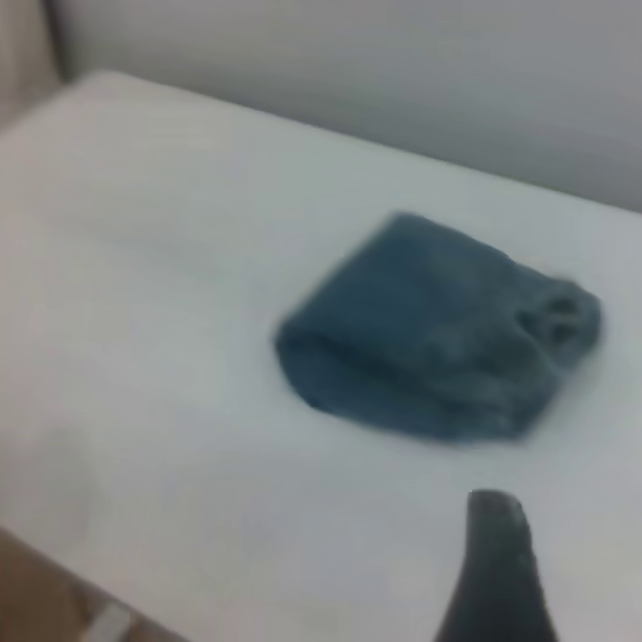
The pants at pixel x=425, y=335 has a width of 23.3 centimetres.
